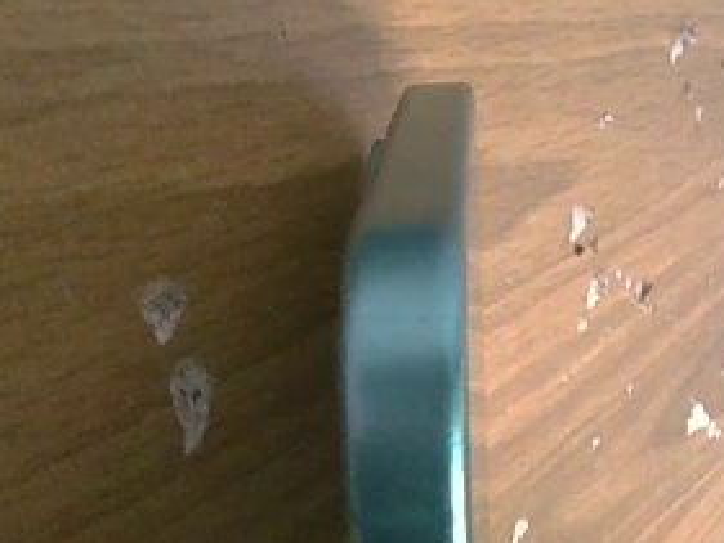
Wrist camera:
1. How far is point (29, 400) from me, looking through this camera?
The depth is 3.6 in.
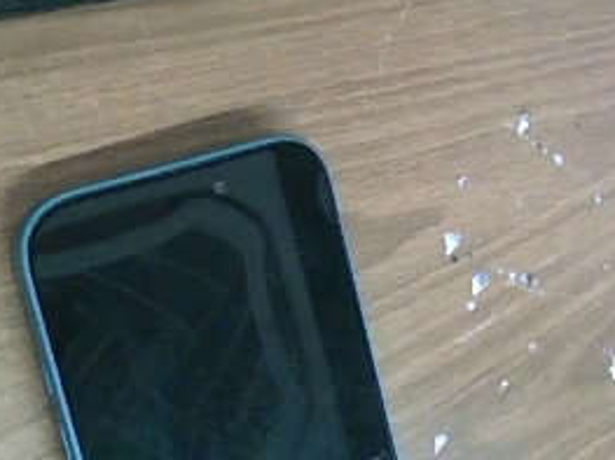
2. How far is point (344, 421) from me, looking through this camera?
The depth is 8.4 in.
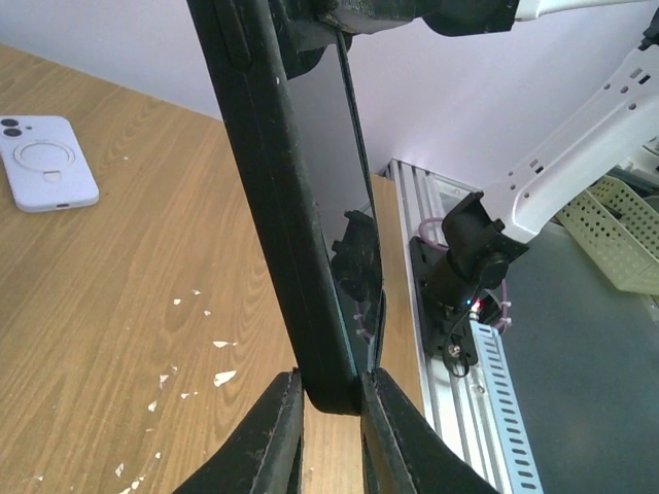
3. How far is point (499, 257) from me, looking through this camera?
The depth is 17.1 in.
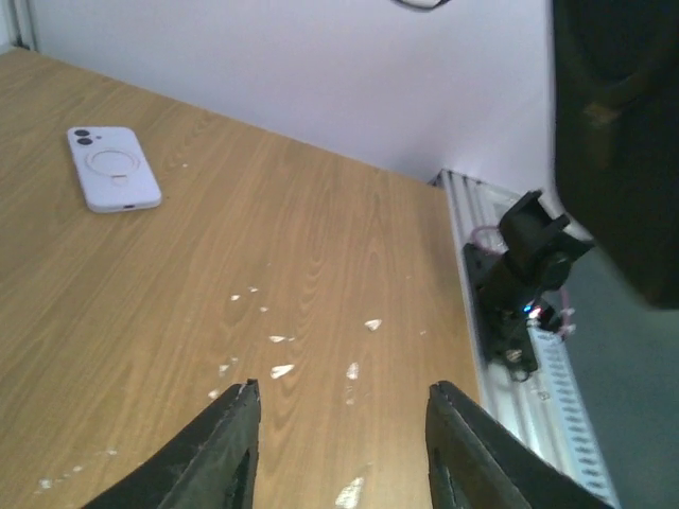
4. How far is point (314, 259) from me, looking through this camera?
The depth is 19.6 in.
